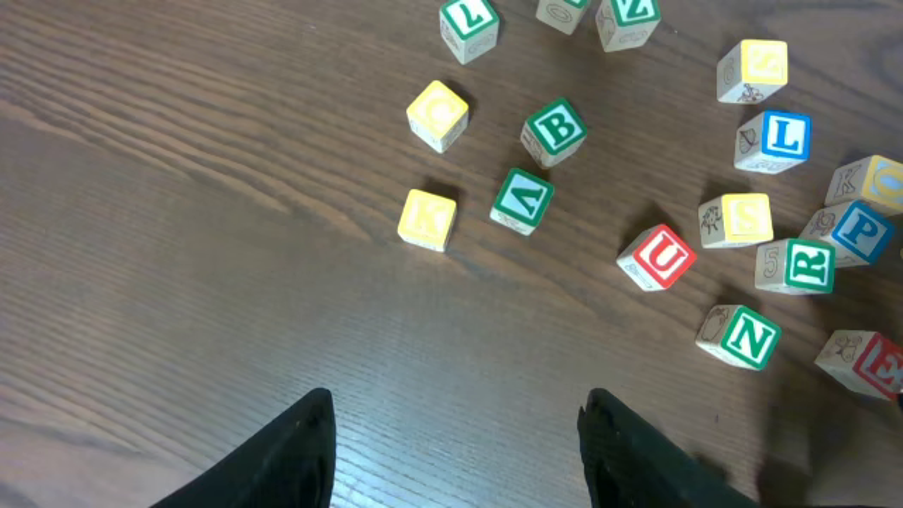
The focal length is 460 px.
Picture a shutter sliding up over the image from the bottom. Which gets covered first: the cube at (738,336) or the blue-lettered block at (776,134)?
The cube.
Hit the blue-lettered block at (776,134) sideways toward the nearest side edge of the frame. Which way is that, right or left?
Right.
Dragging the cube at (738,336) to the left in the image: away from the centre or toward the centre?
Toward the centre.
